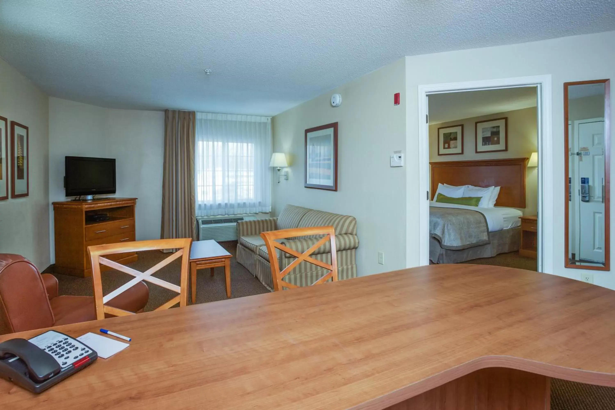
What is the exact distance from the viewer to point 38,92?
12.9 ft

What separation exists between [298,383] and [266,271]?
294 centimetres

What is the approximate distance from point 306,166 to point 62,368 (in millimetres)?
4236

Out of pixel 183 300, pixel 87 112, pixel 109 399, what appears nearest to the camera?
pixel 109 399

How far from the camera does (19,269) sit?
4.66ft

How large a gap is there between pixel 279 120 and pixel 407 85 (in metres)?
3.12

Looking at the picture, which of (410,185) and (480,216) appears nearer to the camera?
(410,185)

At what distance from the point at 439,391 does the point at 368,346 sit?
433mm

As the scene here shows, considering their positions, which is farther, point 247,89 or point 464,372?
point 247,89

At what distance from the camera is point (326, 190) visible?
434cm

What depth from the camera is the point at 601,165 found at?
261cm

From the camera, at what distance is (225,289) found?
357 centimetres

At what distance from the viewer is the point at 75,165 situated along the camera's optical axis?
434 cm

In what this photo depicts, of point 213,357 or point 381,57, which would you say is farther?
point 381,57

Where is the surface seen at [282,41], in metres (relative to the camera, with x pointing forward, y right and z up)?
(2.62, -0.20, 1.30)

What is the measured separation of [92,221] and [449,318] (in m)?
4.59

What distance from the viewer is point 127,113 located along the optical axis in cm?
523

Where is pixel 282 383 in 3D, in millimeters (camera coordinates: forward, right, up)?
(689, -52, -373)

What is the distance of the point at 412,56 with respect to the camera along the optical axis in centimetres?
297

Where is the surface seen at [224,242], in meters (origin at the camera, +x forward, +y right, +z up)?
(5.85, -1.47, -0.67)

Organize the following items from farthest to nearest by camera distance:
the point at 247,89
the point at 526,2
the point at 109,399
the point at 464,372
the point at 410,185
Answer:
the point at 247,89
the point at 410,185
the point at 526,2
the point at 464,372
the point at 109,399

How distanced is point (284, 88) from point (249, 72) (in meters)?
0.70

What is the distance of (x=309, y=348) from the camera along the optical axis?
0.84 meters
